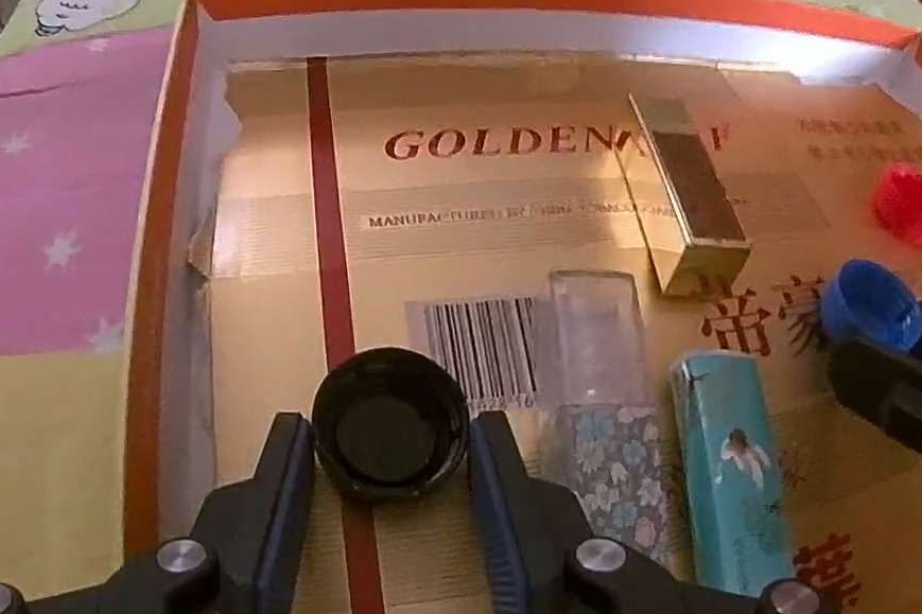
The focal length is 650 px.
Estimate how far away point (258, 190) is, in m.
0.167
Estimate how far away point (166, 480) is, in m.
0.111
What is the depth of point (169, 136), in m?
0.145
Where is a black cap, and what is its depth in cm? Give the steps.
Location: (390, 420)
Opposite edges: (382, 347), (398, 499)
Span in pixels = √((398 − 382)² + (499 − 347)²) = 153 px
Real span ≈ 2.9 cm
Distance = focal length × real span ÷ span in pixels = 650 × 2.9 ÷ 153 = 12.3 cm
